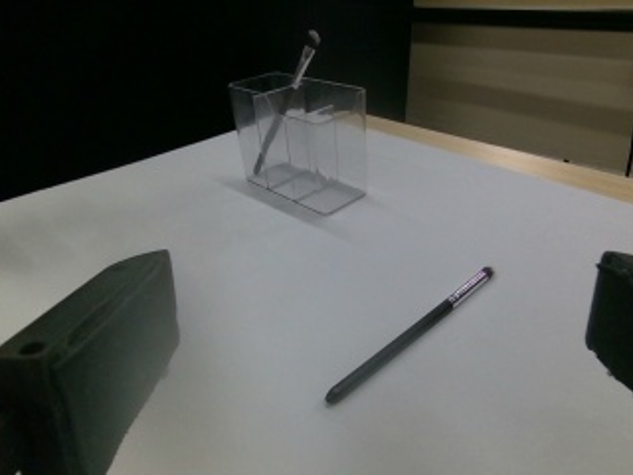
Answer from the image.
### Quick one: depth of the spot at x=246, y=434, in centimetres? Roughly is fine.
21 cm.

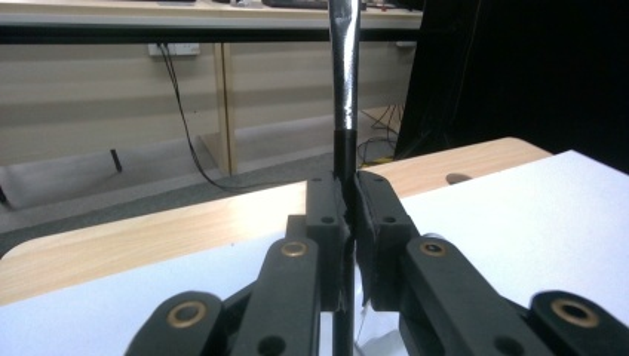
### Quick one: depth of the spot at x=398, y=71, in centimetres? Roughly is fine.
178 cm.

